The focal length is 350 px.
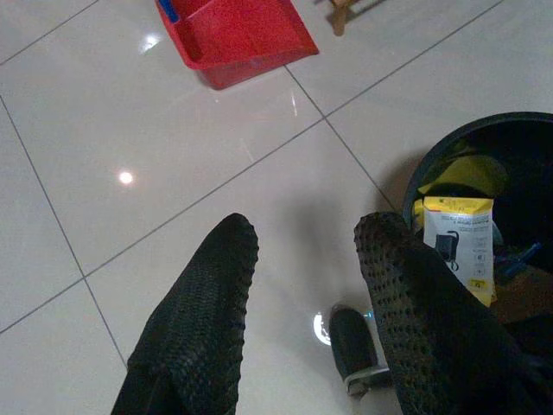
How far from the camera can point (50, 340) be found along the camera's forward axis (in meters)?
0.675

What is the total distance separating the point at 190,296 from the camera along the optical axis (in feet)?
0.211

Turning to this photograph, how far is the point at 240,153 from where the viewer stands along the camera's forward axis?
2.278 ft

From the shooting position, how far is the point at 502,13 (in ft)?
2.208

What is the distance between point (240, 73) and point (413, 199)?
1.519 feet

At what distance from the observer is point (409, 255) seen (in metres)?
0.072

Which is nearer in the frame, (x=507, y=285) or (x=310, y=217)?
(x=507, y=285)

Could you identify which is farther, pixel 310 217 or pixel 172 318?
pixel 310 217

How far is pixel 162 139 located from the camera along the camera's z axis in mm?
722

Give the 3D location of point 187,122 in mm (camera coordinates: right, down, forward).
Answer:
(-188, -178, 721)

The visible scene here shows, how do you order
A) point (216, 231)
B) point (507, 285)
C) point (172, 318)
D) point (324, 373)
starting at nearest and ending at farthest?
point (172, 318) → point (216, 231) → point (507, 285) → point (324, 373)

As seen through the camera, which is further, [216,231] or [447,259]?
[447,259]

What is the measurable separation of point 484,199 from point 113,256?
67.8 centimetres

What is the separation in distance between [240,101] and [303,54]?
0.159 meters

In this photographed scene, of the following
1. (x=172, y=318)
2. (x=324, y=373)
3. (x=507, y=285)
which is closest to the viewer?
(x=172, y=318)

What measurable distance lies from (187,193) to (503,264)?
0.551 m

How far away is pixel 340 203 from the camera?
65.3 cm

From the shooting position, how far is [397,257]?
73 mm

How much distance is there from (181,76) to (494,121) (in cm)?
60.4

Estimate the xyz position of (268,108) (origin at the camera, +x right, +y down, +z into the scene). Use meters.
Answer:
(-0.022, -0.201, 0.702)

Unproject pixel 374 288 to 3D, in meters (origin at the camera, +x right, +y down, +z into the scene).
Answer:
(0.025, 0.021, 0.093)

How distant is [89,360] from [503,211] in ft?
2.543

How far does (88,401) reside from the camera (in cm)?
64.4
